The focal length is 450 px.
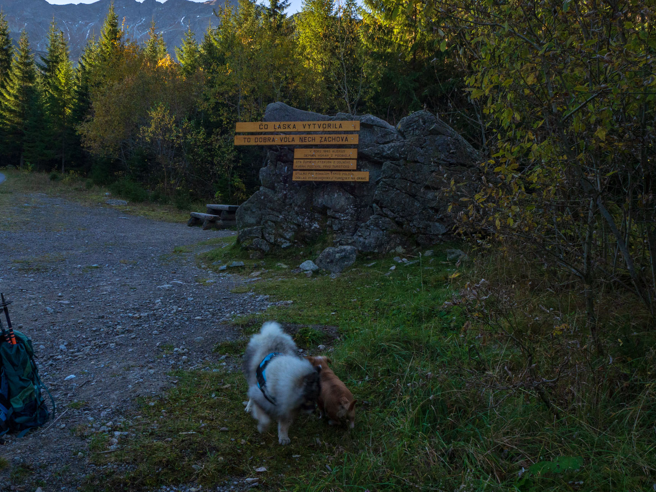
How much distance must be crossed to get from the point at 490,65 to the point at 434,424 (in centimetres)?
303

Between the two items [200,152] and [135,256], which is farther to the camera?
[200,152]

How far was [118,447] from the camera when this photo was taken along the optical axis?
336cm

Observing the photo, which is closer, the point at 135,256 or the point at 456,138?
the point at 456,138

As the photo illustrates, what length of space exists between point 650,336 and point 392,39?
16297 mm

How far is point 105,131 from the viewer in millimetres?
26347

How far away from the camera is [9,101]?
38.2m

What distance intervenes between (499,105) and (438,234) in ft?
18.2

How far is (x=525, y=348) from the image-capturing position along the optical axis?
3.45m

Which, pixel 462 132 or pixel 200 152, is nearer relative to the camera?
pixel 462 132

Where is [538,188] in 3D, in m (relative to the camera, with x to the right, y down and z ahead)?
(1.96, -0.54, 4.18)

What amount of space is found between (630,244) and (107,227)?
1603cm

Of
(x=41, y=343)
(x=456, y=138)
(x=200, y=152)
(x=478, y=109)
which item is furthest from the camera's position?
(x=200, y=152)

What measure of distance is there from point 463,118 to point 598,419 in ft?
42.3

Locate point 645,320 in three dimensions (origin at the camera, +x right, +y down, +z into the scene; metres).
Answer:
(2.97, 0.70, 4.17)

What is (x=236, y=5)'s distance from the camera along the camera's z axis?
109ft

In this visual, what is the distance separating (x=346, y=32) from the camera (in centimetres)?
2511

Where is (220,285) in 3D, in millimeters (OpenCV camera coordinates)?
(-2031, 742, 8630)

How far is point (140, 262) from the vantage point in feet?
36.1

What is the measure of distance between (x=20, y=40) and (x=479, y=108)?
4602 centimetres

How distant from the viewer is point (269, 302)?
7255mm

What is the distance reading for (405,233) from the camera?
9.51 m

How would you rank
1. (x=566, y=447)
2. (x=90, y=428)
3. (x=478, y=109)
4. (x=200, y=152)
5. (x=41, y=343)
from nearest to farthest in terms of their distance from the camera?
1. (x=566, y=447)
2. (x=90, y=428)
3. (x=41, y=343)
4. (x=478, y=109)
5. (x=200, y=152)
